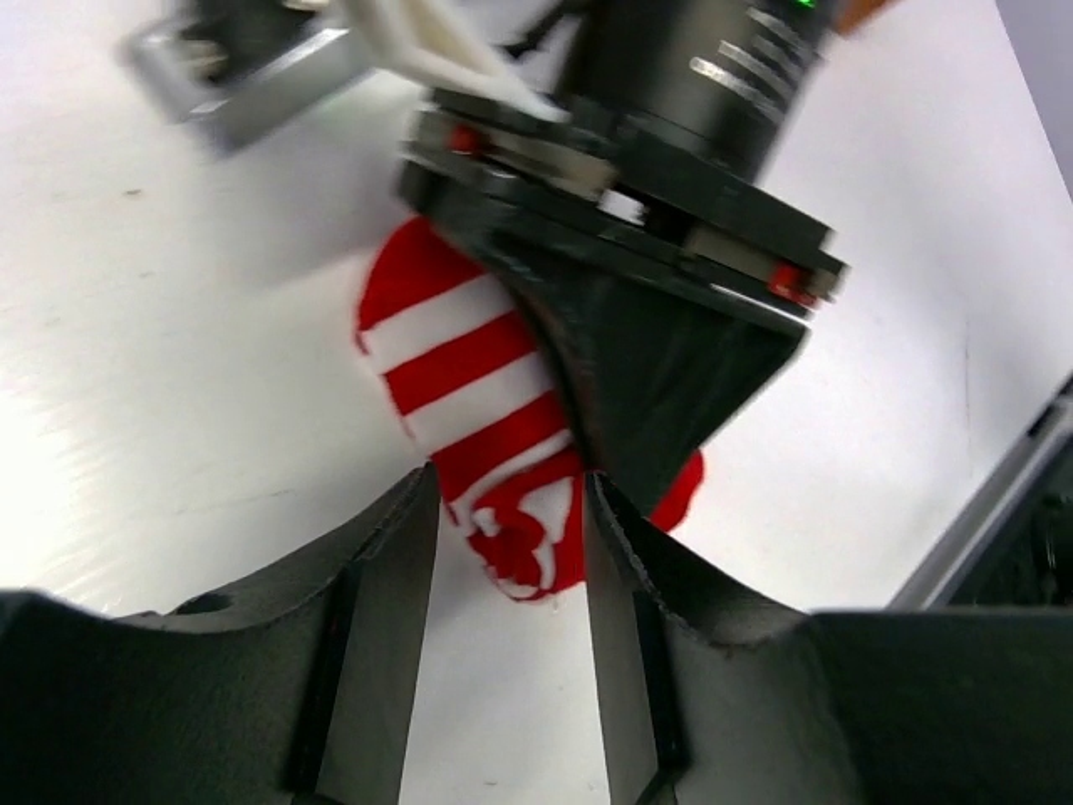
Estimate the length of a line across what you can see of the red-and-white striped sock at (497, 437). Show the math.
Real span ≈ 12.7 cm
Edge pixels: (390, 239), (576, 583)
Span in the image = sqrt((576 - 390)^2 + (583 - 239)^2) = 391 px
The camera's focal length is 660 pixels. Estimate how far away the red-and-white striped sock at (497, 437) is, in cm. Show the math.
Distance from the camera = focal length * real span / span in the image = 660 * 12.7 / 391 = 21.4 cm
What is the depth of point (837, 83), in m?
0.363
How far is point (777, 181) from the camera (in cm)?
32.2
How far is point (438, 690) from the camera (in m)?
0.202
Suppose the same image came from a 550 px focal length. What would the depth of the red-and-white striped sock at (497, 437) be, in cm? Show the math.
Distance from the camera = focal length * real span / span in the image = 550 * 12.7 / 391 = 17.9 cm
